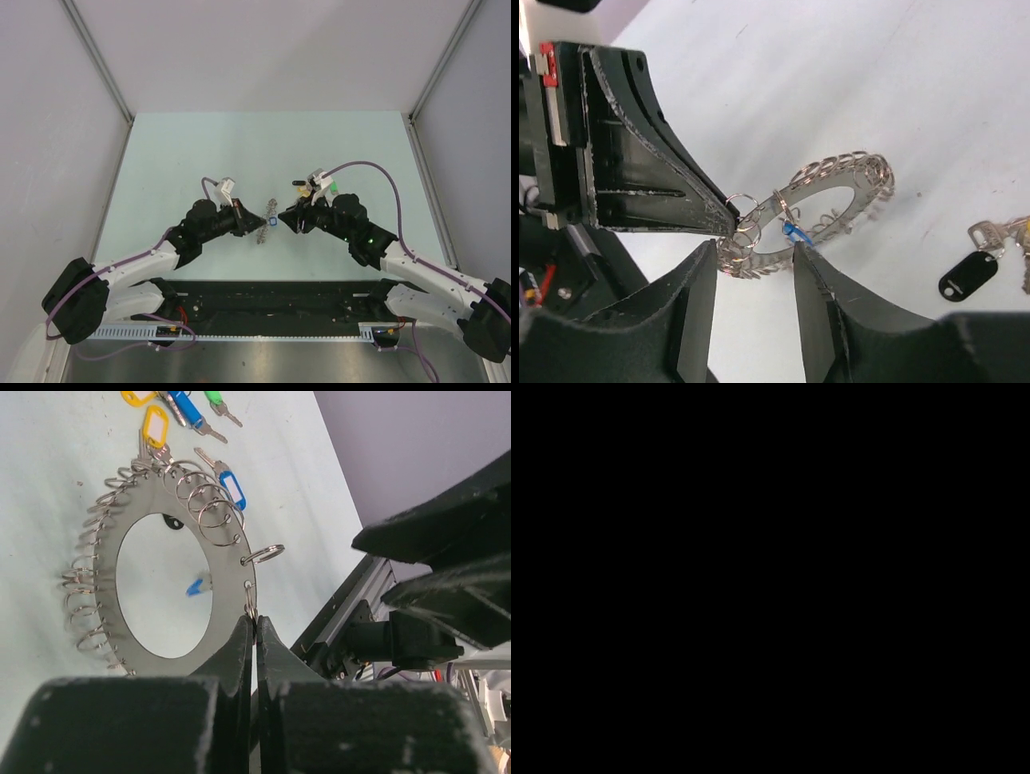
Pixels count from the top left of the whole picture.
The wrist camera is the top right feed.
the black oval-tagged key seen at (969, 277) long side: 0.048 meters
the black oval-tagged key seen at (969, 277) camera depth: 0.272 meters
